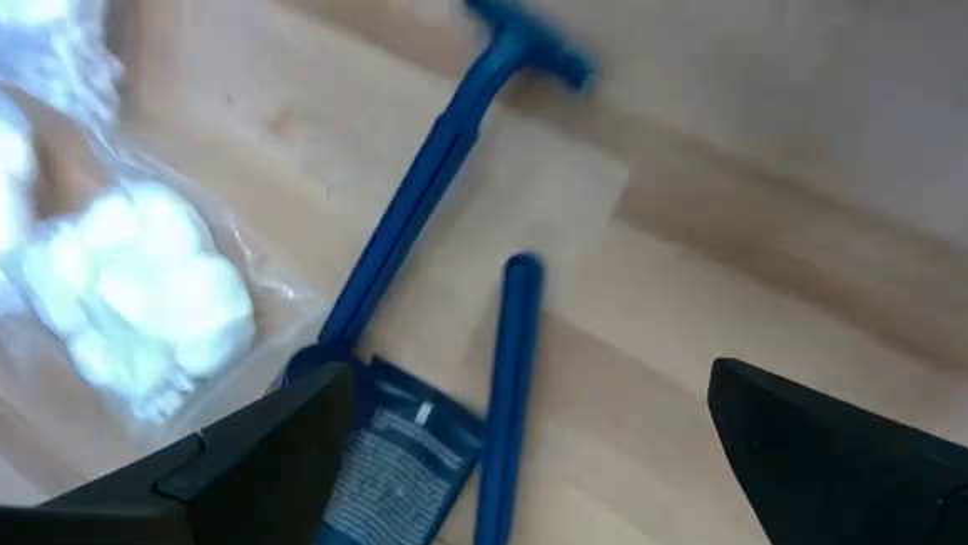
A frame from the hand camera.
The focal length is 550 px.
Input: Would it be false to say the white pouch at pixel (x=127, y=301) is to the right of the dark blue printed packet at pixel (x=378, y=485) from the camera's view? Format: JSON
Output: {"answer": "yes"}
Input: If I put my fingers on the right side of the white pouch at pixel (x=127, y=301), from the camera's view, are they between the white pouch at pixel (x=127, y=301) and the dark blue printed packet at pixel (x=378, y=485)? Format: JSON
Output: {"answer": "yes"}
